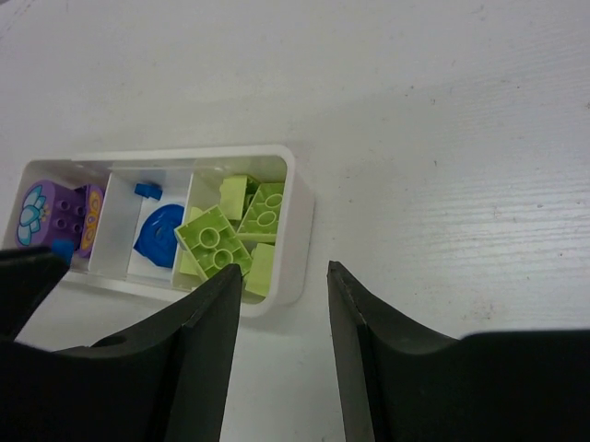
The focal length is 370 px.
Q1. A puck slides from the purple lego at x=53, y=209 horizontally toward the left border of the image. Will it go over the image's central vertical line?
(A) yes
(B) no
A1. B

Q2. If a pointer landed on the tiny blue lego at x=148, y=191 when it was meant for the purple lego at x=53, y=209, which direction would correct it, right or left?
(A) left
(B) right
A2. A

Q3. If the tiny blue lego at x=148, y=191 had to be moved to sit on the centre marker, should it go right or left?
(A) left
(B) right
A3. B

